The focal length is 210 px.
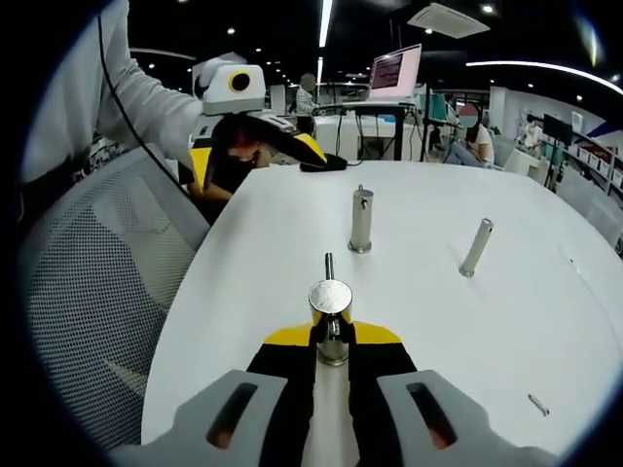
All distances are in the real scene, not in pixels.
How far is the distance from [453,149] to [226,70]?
6.982ft

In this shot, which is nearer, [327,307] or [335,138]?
[327,307]

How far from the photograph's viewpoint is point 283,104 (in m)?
4.741

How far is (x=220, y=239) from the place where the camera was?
0.802 ft

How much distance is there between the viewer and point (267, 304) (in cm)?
16.4

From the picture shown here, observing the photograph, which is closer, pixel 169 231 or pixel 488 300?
pixel 488 300

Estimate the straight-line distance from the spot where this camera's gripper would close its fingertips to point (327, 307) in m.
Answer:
0.043

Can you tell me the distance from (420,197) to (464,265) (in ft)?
0.603

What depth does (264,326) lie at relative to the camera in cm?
14.5

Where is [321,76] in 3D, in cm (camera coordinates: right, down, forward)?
(-7.9, -420.5, 428.8)

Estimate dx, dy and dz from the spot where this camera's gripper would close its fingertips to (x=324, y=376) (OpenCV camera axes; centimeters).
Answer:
(-0.4, 3.2, -1.4)

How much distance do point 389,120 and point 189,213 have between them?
2.513m

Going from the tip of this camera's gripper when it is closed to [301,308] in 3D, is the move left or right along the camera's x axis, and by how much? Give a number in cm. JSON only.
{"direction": "left", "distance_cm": 2.3}

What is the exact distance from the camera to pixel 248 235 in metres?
0.250

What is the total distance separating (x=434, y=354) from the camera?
0.115 metres

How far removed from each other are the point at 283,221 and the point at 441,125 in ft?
5.986

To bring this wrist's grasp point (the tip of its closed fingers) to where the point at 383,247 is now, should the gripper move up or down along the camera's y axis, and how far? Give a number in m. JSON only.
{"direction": "up", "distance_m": 0.047}

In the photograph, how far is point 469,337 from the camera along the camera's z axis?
0.120 metres

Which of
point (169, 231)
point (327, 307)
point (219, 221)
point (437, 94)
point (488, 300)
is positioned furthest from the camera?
point (437, 94)

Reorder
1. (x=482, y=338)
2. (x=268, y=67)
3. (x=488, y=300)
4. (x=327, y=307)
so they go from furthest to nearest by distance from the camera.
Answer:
(x=268, y=67) → (x=488, y=300) → (x=482, y=338) → (x=327, y=307)

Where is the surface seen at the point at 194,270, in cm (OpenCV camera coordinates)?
(-14.8, 4.2, 19.6)

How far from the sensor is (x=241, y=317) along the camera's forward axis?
0.151 metres

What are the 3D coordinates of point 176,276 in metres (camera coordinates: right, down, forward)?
(-0.183, 0.053, 0.202)

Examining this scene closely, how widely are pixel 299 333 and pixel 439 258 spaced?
0.178 metres

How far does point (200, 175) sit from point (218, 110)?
0.366 ft

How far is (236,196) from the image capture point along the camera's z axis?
36.6 cm

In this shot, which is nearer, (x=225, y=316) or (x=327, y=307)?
(x=327, y=307)
